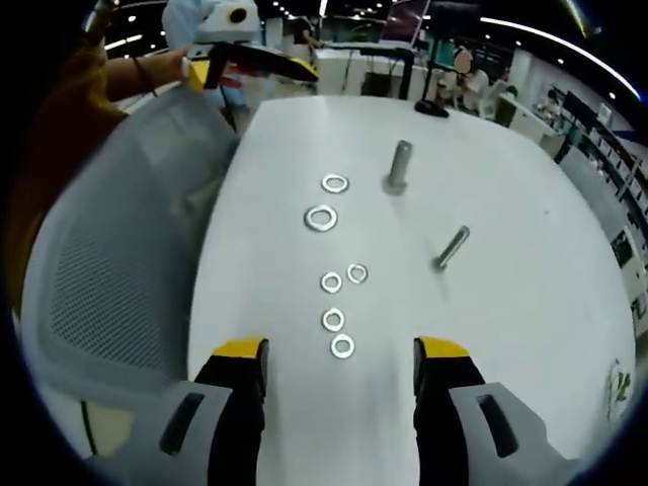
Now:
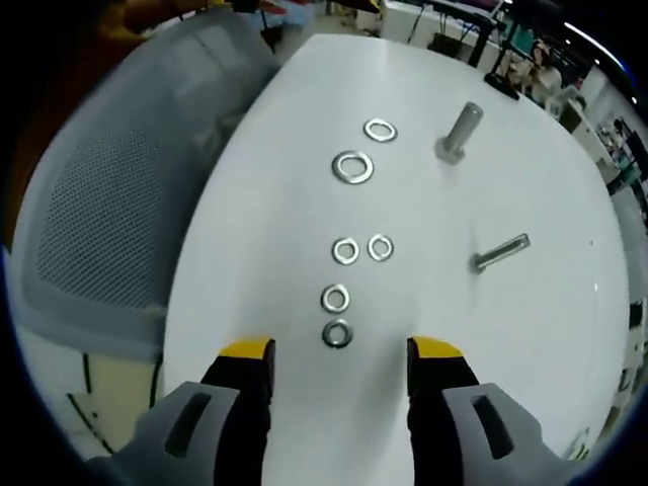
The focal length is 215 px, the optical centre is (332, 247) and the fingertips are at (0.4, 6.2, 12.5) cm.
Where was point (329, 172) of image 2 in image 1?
[302, 226]
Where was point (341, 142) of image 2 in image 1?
[305, 200]
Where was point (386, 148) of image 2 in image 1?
[343, 196]
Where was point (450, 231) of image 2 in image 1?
[408, 247]
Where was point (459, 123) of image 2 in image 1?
[395, 160]
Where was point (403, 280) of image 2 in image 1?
[382, 293]
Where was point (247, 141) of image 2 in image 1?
[228, 212]
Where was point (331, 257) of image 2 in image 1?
[321, 290]
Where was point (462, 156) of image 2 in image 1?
[405, 186]
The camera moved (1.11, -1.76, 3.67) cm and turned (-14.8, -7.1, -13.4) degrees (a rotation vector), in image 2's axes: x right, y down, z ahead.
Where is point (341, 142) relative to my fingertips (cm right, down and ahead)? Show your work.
Same point in image 1: (305, 200)
Lens distortion: small
Corrected for the turn = (305, 200) rotated by (14.8, 7.1, 13.4) degrees = (350, 135)
Parallax in x = 350 - 341 = 9 px, too small to triangulate
Depth ≈ 18.2 cm
Right of the camera ≈ 0.9 cm
Down from the camera ≈ -9.7 cm
Offset = (right, down, depth) - fingertips = (0.9, -9.7, 18.2) - (0.4, 6.2, 12.5) = (0.5, -15.9, 5.7) cm
Would closing now pinch that exact spot? no
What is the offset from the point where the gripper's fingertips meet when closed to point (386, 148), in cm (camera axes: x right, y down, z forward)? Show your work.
Same point in image 1: (343, 196)
Lens distortion: small
Corrected for the turn = (343, 196) rotated by (14.8, 7.1, 13.4) degrees = (392, 139)
Parallax in y = 139 - 148 = -9 px, too small to triangulate
Depth ≈ 18.1 cm
Right of the camera ≈ 5.0 cm
Down from the camera ≈ -9.2 cm
Offset = (right, down, depth) - fingertips = (5.0, -9.2, 18.1) - (0.4, 6.2, 12.5) = (4.6, -15.4, 5.6) cm
Would closing now pinch that exact spot? no
